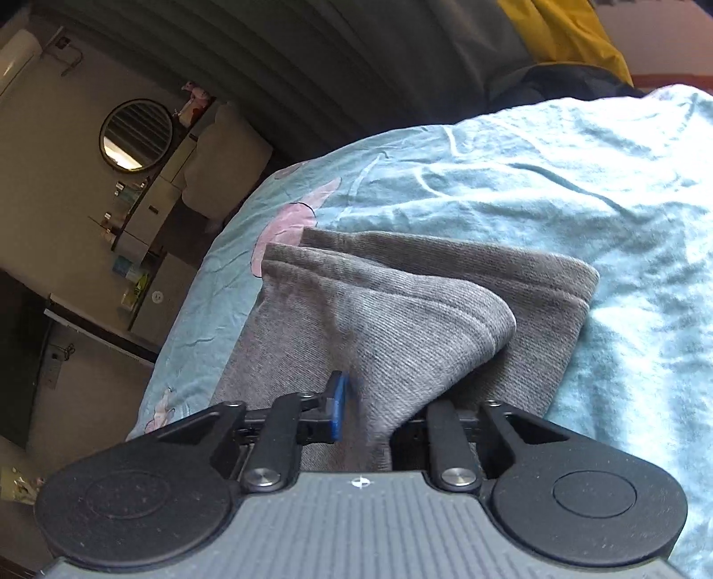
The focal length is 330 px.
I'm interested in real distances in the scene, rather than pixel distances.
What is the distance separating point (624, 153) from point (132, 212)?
1.556 m

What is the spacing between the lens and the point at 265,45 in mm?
849

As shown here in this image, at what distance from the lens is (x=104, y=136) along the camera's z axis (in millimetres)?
1179

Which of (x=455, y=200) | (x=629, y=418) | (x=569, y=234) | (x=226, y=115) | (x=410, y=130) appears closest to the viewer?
(x=629, y=418)

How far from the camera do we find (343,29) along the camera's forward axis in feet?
2.163

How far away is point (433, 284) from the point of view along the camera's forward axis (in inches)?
4.89

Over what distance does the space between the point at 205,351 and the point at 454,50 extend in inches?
31.85

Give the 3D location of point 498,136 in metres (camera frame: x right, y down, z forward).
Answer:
(0.104, -0.127, 0.216)

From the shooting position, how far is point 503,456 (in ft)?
0.215

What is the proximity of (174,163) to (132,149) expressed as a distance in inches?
16.86

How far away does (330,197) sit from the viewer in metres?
0.326

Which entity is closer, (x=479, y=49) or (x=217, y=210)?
(x=479, y=49)

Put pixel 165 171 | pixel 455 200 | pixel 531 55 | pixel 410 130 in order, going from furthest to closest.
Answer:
pixel 165 171, pixel 531 55, pixel 410 130, pixel 455 200

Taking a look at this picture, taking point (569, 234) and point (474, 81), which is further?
point (474, 81)

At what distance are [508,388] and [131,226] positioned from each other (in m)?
1.486

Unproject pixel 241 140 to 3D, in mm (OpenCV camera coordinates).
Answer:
(-461, -628, 1118)

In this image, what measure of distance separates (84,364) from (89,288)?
1.461 ft

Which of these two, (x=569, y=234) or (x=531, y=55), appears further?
(x=531, y=55)

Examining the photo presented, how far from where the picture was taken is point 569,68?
0.469 m

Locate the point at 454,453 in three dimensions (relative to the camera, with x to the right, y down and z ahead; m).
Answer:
(0.020, 0.032, 0.065)

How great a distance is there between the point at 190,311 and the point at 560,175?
491 mm

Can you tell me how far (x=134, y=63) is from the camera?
44.59 inches

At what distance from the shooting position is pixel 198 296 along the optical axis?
463 mm
